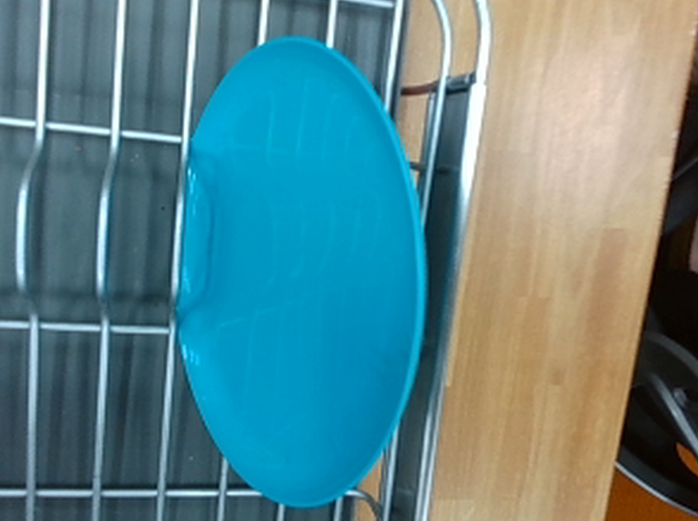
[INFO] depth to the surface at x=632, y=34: 41.3 cm
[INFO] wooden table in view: yes
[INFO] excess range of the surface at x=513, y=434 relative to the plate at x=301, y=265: 16.8 cm
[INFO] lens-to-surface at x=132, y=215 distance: 35.4 cm
